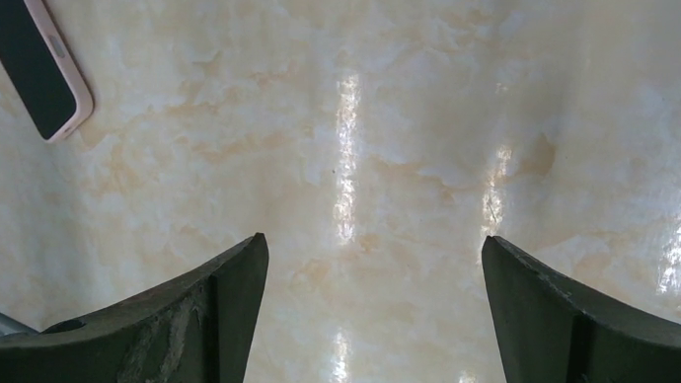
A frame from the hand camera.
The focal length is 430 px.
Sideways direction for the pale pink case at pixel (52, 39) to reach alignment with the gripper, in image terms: right.
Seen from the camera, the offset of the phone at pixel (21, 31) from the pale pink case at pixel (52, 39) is 3.0 cm to the left, 0.9 cm up and 0.7 cm forward.
